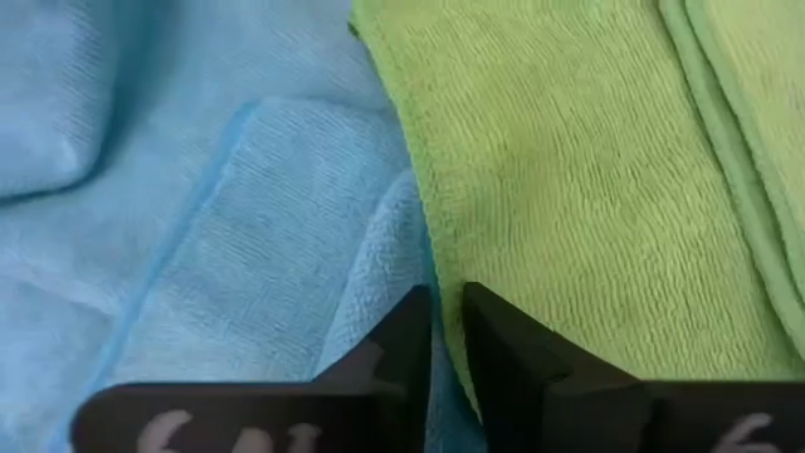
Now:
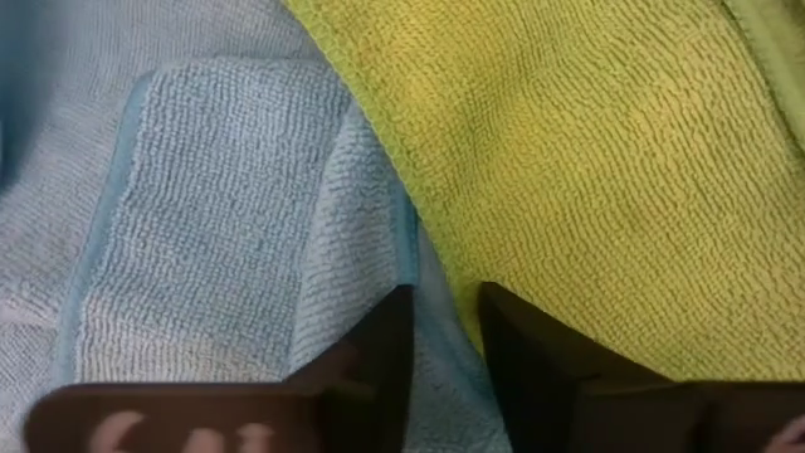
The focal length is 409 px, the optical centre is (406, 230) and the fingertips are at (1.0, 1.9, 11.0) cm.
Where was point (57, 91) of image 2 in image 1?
[162, 102]
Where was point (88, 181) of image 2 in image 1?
[168, 187]
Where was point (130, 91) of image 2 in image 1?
[231, 114]
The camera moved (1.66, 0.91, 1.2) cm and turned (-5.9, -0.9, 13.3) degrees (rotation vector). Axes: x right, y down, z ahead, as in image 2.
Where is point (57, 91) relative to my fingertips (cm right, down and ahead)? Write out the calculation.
Same point in image 1: (162, 102)
Lens distortion: small
Corrected for the turn = (162, 102) rotated by (5.9, 0.9, -13.3) degrees = (135, 117)
Shift in x = 135 - 57 = 78 px
Pixels from centre = 135 - 406 = -271 px
Depth = (focal length × move right - pixels from centre × move ahead) / shift = (409 × 1.66 - (-271) × 1.2) / 78 = (678.94 - (-325.2)) / 78 = 1004.14 / 78 = 12.9 cm
Right of the camera ≈ -11.2 cm
Down from the camera ≈ -4.4 cm
From the fingertips = (right, down, depth) - fingertips = (-11.2, -4.4, 12.9) - (1.0, 1.9, 11.0) = (-12.2, -6.3, 1.9) cm
Would the fingertips close on that exact spot? no
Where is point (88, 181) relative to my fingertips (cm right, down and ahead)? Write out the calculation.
Same point in image 1: (168, 187)
Lens distortion: small
Corrected for the turn = (168, 187) rotated by (5.9, 0.9, -13.3) degrees = (166, 200)
Shift in x = 166 - 88 = 78 px
Pixels from centre = 166 - 406 = -240 px
Depth = (focal length × move right - pixels from centre × move ahead) / shift = (409 × 1.66 - (-240) × 1.2) / 78 = (678.94 - (-288)) / 78 = 966.94 / 78 = 12.4 cm
Right of the camera ≈ -9.8 cm
Down from the camera ≈ -1.5 cm
From the fingertips = (right, down, depth) - fingertips = (-9.8, -1.5, 12.4) - (1.0, 1.9, 11.0) = (-10.8, -3.4, 1.4) cm
Would the fingertips close on that exact spot? no
